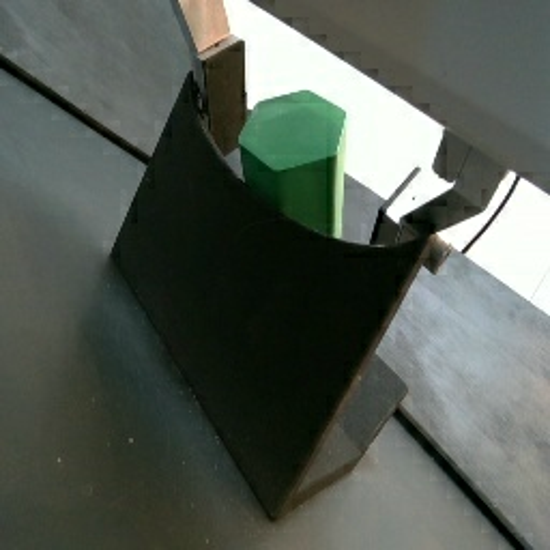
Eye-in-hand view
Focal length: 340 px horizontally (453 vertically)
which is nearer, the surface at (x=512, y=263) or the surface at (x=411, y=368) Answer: The surface at (x=411, y=368).
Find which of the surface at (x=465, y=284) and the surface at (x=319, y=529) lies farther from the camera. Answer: The surface at (x=465, y=284).
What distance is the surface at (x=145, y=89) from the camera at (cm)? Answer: 42.9 centimetres.
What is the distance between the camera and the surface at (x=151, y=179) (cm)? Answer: 15.3 centimetres.
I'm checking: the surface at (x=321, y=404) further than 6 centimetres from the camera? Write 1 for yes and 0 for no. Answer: 1
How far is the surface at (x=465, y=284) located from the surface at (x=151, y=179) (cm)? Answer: 35.7 centimetres.
